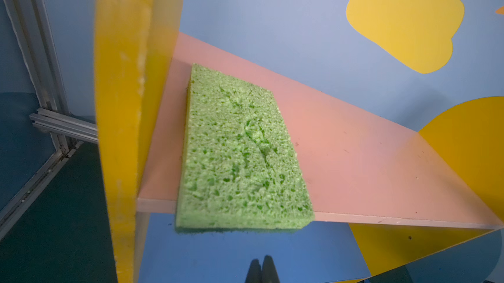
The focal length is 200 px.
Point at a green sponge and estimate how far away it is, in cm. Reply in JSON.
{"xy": [242, 186], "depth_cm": 9.6}
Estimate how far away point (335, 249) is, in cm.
47.1
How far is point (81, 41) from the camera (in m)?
0.373
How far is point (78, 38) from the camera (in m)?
0.369
